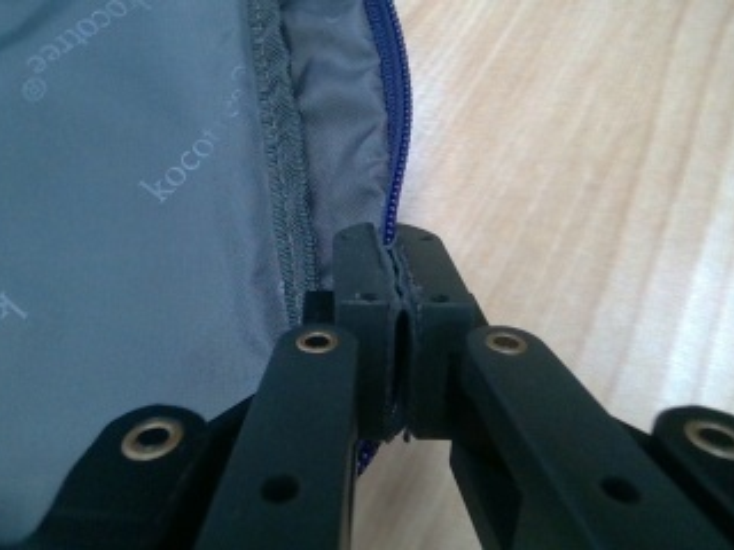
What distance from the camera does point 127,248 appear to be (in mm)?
123

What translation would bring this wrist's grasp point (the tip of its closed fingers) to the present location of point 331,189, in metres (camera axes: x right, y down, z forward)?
(-0.015, -0.024, 0.016)

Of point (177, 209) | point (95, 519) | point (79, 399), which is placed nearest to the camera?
point (95, 519)

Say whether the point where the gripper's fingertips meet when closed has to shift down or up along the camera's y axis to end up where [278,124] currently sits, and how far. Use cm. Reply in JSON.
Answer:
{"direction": "up", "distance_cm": 4.2}

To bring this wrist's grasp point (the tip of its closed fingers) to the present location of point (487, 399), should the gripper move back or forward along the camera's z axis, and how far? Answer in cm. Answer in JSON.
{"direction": "back", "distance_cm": 4.4}

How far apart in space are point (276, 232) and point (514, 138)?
74 millimetres

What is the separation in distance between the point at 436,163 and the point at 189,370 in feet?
0.277

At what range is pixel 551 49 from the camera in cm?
15.5

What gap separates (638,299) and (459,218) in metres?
0.050

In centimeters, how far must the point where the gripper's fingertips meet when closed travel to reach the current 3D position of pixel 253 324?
3.4

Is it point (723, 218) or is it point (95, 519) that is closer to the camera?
point (95, 519)

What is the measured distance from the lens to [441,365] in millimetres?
84

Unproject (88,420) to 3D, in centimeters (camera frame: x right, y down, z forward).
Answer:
(-6.0, 3.2, 10.5)

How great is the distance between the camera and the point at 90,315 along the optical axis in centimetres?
11.5

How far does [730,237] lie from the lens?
0.455ft

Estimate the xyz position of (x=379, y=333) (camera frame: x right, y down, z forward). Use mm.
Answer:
(2, 10, 83)

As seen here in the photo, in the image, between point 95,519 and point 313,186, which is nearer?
point 95,519

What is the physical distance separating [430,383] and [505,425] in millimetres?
23

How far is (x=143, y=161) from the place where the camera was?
0.435ft

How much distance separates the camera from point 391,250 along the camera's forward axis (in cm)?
10.4

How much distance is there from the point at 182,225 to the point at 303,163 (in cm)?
3.5

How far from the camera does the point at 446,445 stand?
0.117 m

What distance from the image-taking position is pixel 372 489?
0.370 feet

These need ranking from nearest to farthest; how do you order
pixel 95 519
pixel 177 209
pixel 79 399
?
pixel 95 519 → pixel 79 399 → pixel 177 209

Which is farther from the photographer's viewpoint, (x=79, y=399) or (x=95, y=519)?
(x=79, y=399)

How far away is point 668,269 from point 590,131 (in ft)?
0.147

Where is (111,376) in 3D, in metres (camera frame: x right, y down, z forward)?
(-0.058, 0.023, 0.110)
